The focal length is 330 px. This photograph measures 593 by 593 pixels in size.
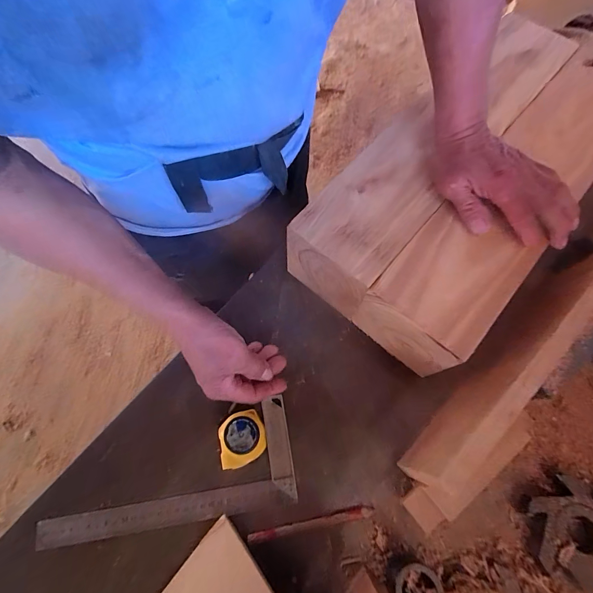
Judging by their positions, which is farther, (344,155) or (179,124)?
(344,155)

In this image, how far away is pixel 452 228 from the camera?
0.38 metres

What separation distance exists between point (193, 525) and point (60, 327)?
119.6cm

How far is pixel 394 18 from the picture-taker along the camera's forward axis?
1.88m

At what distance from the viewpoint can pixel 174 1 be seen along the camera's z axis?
0.19m

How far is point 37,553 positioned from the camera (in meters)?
0.35

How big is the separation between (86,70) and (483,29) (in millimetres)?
336

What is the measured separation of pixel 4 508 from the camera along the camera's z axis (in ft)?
3.24

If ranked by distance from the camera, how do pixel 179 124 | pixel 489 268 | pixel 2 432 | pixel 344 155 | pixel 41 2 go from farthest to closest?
1. pixel 344 155
2. pixel 2 432
3. pixel 489 268
4. pixel 179 124
5. pixel 41 2

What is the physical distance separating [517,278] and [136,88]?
1.278ft

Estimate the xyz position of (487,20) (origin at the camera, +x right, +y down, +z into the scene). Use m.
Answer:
(0.171, -0.246, 0.309)

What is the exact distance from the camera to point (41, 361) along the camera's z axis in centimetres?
119.5

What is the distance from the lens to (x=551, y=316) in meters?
0.36

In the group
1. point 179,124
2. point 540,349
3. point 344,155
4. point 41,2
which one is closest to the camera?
point 41,2

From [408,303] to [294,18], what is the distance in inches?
10.16

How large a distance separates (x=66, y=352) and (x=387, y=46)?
7.227 feet

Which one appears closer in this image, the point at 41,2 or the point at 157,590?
the point at 41,2

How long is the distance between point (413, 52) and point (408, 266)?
203.6 cm

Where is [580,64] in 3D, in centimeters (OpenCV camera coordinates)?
(40.9, -33.3, 49.9)

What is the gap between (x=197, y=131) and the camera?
26.6cm

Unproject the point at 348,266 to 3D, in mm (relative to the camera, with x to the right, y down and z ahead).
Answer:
(57, -32, 367)

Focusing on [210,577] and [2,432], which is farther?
[2,432]

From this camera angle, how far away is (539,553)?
1.177ft
